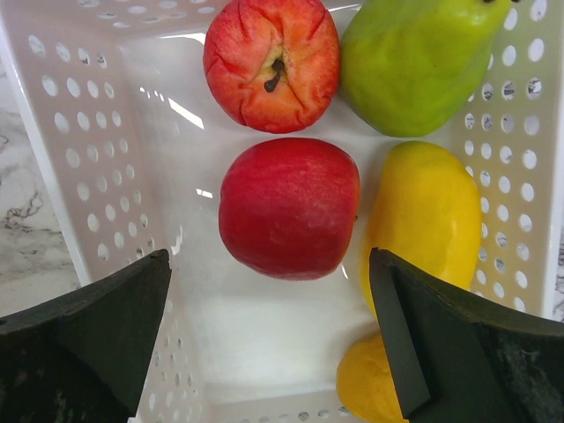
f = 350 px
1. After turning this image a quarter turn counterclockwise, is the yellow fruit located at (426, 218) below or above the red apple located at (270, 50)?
Above
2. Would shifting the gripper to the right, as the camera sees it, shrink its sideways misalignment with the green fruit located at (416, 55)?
Yes
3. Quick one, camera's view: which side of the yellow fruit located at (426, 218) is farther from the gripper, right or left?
Right
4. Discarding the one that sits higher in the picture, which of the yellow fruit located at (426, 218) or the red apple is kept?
The yellow fruit
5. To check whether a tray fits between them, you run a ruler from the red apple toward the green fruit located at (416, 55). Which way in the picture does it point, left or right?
Right
